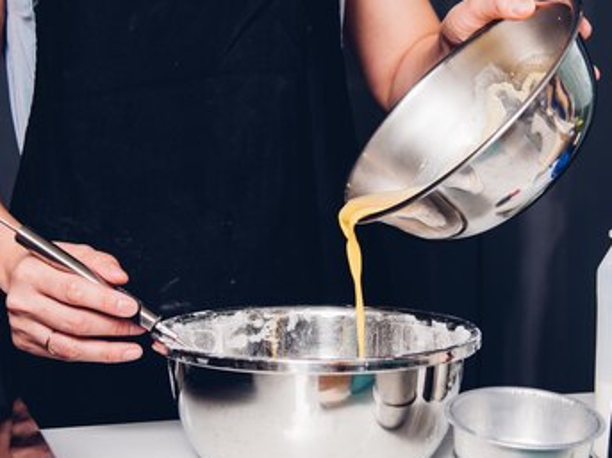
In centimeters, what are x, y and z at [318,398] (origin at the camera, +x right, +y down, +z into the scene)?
(1, 14, 91)

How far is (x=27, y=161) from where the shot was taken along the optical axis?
149 centimetres

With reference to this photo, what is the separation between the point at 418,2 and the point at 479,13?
42 cm

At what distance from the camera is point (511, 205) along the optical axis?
1.06 m

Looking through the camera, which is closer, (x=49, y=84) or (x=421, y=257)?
(x=49, y=84)

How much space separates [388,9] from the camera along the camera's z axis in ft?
5.41

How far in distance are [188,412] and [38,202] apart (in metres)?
0.60

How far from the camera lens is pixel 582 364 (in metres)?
2.64

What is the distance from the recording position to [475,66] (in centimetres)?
129

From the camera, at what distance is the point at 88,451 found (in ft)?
3.58

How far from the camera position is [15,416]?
3.10 feet

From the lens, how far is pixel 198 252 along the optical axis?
1.50 meters

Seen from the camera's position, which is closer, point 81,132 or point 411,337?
point 411,337

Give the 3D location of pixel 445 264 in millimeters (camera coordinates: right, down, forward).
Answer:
(331, 85, 2576)

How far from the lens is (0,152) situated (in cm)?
237

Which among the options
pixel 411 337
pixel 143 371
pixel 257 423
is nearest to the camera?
pixel 257 423

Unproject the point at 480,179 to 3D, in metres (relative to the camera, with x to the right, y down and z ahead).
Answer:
(0.16, -0.05, 1.00)

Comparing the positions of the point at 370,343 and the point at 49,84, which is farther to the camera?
the point at 49,84

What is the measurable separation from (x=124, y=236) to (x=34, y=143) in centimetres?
18

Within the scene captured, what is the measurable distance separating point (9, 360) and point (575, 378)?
1560 mm

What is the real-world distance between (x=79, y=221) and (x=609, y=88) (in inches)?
62.8

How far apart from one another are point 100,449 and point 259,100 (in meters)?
0.62

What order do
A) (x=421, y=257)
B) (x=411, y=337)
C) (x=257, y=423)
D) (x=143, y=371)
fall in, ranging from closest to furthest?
(x=257, y=423) → (x=411, y=337) → (x=143, y=371) → (x=421, y=257)
